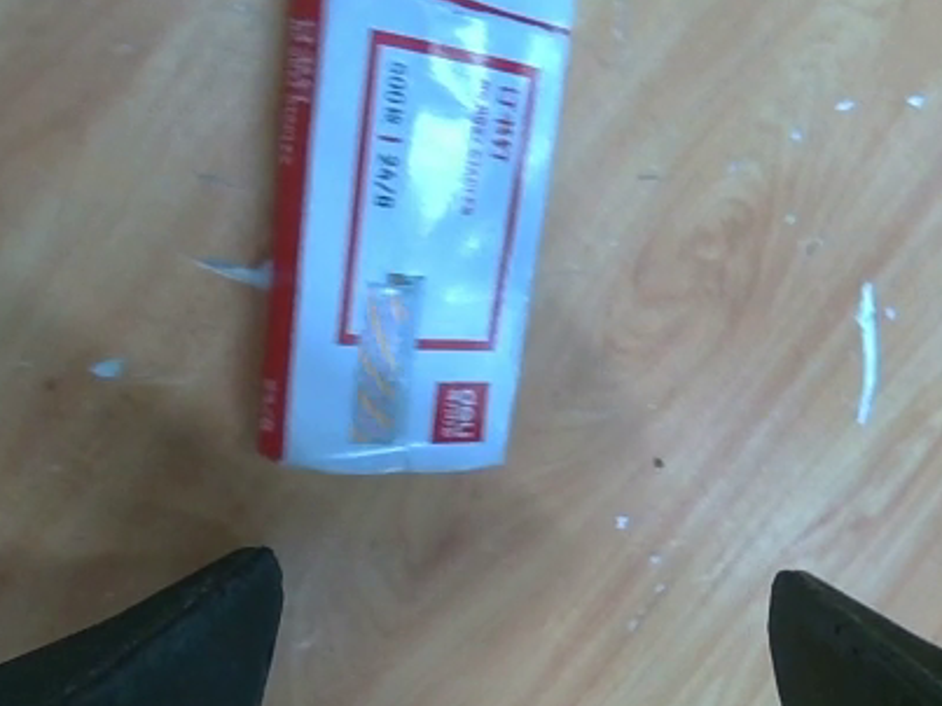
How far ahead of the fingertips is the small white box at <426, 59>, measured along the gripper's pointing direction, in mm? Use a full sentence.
The axial distance from the jaws to the small white box at <426, 59> is 41 mm.

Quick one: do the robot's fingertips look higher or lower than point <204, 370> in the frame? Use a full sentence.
The robot's fingertips are lower in the frame.

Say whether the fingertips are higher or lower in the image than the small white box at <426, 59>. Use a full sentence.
The fingertips are lower in the image.

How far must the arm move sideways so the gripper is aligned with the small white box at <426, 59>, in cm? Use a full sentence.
The sideways correction needed to align the end effector with the small white box at <426, 59> is 1.3 cm left.

